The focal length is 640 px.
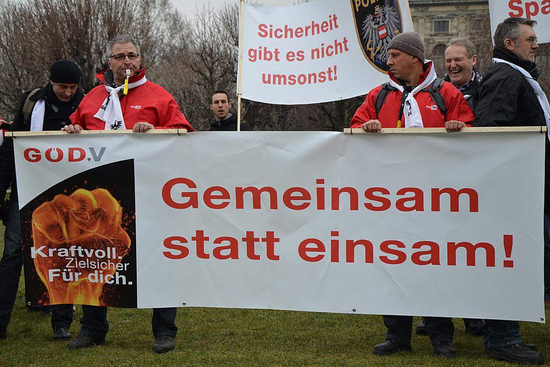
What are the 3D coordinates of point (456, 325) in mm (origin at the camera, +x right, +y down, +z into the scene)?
(1622, 1265, 5703)

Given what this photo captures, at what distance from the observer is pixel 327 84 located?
820 cm

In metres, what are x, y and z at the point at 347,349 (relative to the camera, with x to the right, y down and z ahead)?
(0.55, 1.26, 4.84)

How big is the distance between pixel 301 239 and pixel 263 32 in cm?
468

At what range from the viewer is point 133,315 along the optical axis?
626 cm

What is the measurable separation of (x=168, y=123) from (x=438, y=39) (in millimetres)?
71675

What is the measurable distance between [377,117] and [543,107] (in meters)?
1.27

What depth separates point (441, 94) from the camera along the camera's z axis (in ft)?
14.9

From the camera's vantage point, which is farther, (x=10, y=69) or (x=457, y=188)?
(x=10, y=69)

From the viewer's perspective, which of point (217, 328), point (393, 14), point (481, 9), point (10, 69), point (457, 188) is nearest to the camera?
point (457, 188)

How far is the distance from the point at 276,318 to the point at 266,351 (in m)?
1.21

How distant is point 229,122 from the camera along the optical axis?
827 cm

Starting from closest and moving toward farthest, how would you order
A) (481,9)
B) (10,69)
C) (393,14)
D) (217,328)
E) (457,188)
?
(457,188), (217,328), (393,14), (10,69), (481,9)

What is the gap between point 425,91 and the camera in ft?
15.0

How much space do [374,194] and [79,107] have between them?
2.50 meters

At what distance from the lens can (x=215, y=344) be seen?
5047 millimetres

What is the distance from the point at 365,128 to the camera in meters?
4.38

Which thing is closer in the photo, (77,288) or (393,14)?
(77,288)

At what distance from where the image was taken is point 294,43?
8.38 m

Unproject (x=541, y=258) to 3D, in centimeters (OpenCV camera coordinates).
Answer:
(175, 49, 417)

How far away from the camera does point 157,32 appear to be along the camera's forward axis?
34500mm

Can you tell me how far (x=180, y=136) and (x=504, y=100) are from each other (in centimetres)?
234

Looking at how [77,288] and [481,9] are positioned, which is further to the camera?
[481,9]
